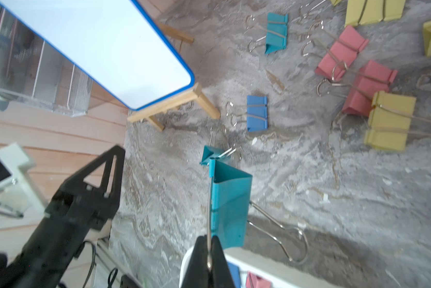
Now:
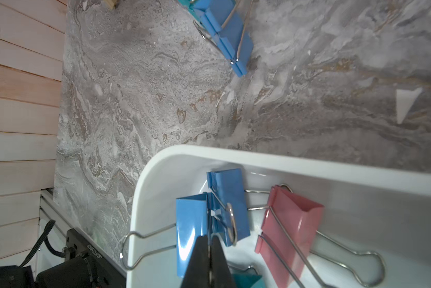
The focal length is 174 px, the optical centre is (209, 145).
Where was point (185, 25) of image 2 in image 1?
hidden
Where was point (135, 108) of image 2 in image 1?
[174, 196]
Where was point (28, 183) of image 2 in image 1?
[90, 234]
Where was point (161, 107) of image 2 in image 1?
[191, 200]
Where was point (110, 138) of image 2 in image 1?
[157, 212]
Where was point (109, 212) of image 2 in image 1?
[155, 265]
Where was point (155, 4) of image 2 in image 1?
[187, 138]
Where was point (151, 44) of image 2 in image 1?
[185, 161]
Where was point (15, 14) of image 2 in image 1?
[96, 121]
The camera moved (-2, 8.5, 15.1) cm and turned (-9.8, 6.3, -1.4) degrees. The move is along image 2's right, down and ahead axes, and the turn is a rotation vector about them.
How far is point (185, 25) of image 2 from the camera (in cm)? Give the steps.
Same point in image 1: hidden, so can't triangulate
Depth by eye: about 19.0 cm
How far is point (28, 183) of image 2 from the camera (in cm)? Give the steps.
Same point in image 1: (90, 234)
Lens distortion: small, but non-square pixels can throw off triangulation
Depth by eye: about 44.6 cm
